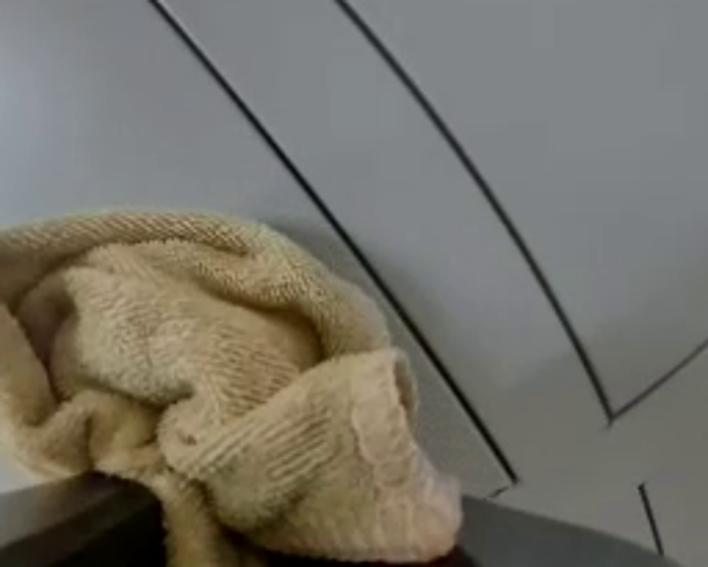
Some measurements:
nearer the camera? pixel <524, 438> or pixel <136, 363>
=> Pixel <136, 363>.
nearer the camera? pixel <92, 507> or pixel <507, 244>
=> Pixel <92, 507>.
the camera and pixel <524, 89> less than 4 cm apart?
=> No.
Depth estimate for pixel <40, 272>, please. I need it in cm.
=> 8.5 cm.
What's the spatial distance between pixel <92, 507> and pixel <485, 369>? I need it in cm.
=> 9.2 cm.
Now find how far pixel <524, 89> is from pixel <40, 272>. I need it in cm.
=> 12.3 cm.
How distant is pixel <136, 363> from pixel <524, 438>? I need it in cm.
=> 10.0 cm.
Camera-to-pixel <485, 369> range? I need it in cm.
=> 10.4 cm.
